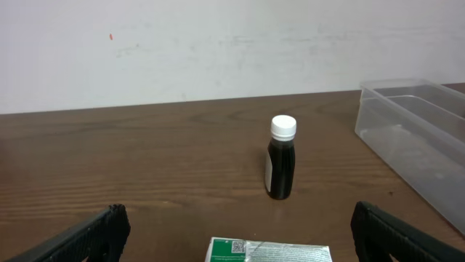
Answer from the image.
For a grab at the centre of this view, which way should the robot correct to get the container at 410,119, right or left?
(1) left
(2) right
(2) right
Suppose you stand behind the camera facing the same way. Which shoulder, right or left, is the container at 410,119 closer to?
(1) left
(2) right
(2) right
